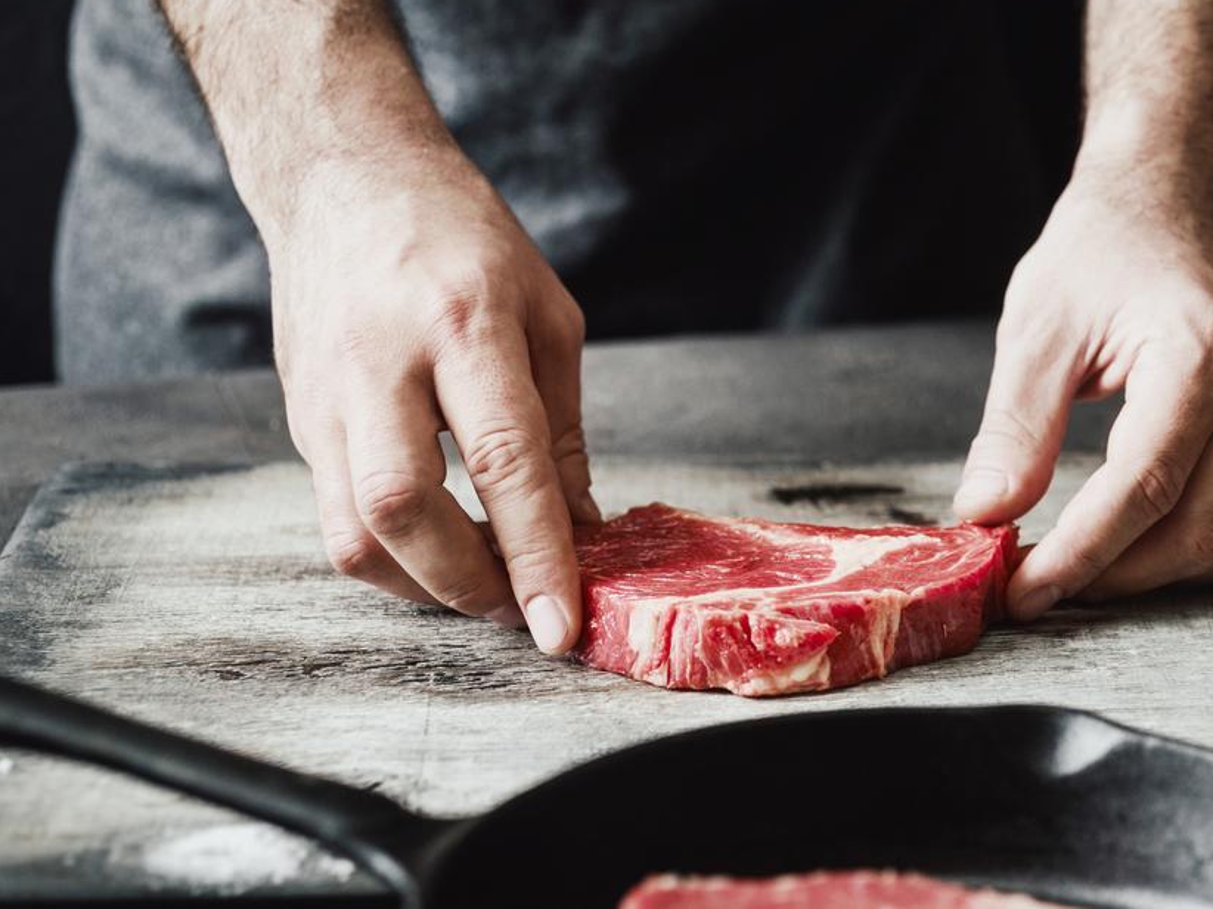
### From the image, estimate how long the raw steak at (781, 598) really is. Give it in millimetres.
144 mm

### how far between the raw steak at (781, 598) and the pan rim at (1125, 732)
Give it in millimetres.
169 mm

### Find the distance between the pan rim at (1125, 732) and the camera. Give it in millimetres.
776 mm

